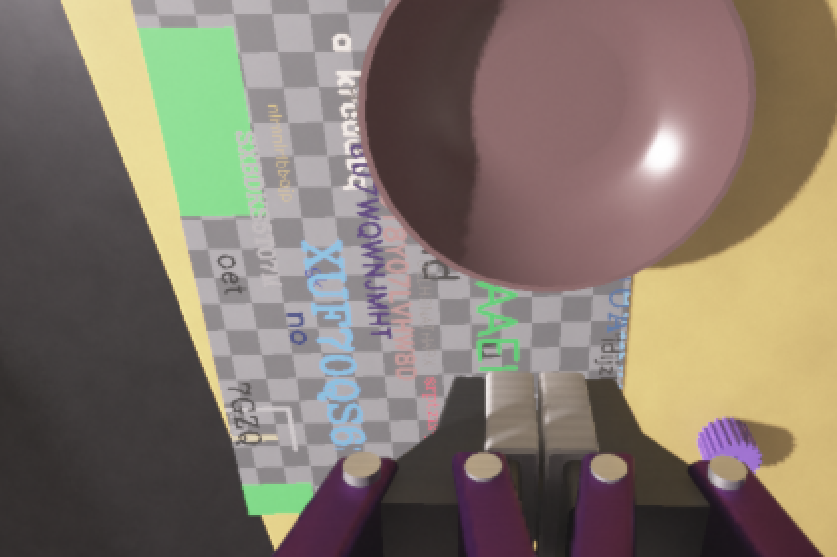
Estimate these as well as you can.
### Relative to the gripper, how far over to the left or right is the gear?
About 12.8 cm to the right, I think.

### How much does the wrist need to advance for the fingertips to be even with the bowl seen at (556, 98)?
Roughly 24.4 cm ahead of the tips.

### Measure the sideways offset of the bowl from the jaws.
Estimate: 2.3 cm to the right.

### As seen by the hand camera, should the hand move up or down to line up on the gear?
Shift down.

